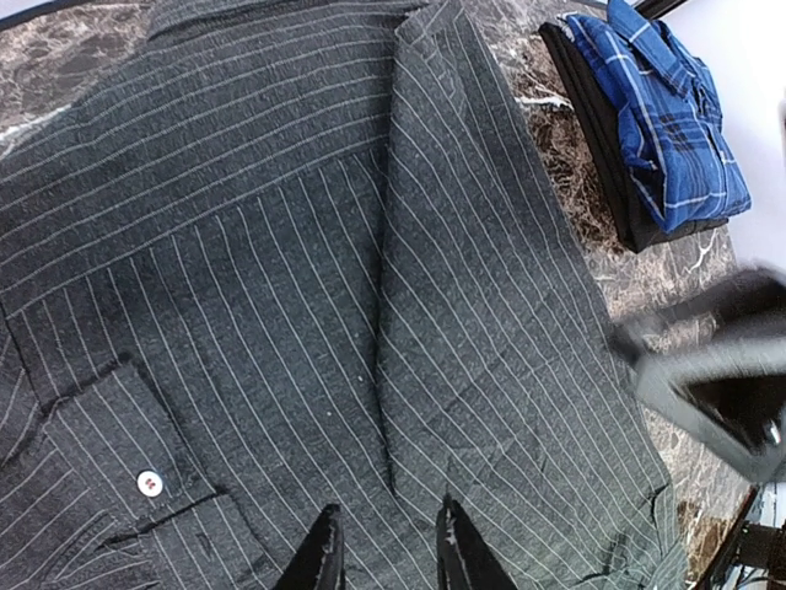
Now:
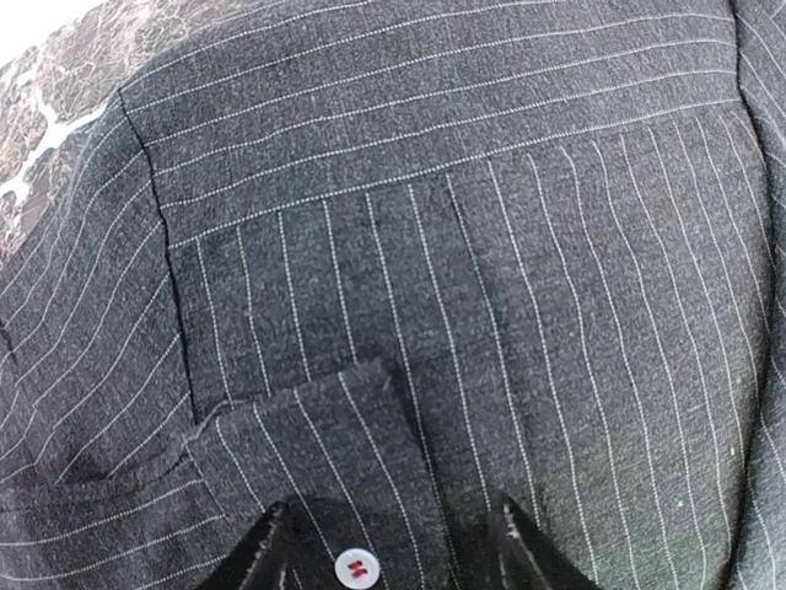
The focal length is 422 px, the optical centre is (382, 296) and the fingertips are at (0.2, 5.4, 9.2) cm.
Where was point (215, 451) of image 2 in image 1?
[60, 429]
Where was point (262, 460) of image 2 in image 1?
[85, 428]
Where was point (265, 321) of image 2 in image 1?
[69, 351]
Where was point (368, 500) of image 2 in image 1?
[144, 440]
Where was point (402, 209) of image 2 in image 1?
[128, 273]
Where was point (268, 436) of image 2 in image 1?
[85, 413]
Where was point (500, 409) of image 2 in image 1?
[200, 375]
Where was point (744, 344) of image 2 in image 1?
[358, 312]
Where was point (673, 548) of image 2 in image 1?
[334, 441]
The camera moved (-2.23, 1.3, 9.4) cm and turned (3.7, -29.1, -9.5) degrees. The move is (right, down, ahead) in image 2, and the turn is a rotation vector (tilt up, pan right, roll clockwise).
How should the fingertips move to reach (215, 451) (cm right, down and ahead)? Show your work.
In image 1: (60, 429)
Lens distortion: too large to triangulate
Depth by eye ≈ 9.6 cm
Right of the camera ≈ -4.2 cm
Down from the camera ≈ 3.9 cm
Offset = (right, down, depth) - fingertips = (-4.2, 3.9, 9.6) - (0.2, 5.4, 9.2) = (-4.4, -1.5, 0.4) cm
Is that point where the fingertips would close? maybe
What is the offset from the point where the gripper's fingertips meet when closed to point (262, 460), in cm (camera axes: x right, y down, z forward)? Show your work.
In image 1: (85, 428)
Lens distortion: too large to triangulate
Depth by eye ≈ 9.5 cm
Right of the camera ≈ -2.9 cm
Down from the camera ≈ 4.0 cm
Offset = (right, down, depth) - fingertips = (-2.9, 4.0, 9.5) - (0.2, 5.4, 9.2) = (-3.1, -1.4, 0.3) cm
Is that point where the fingertips would close? maybe
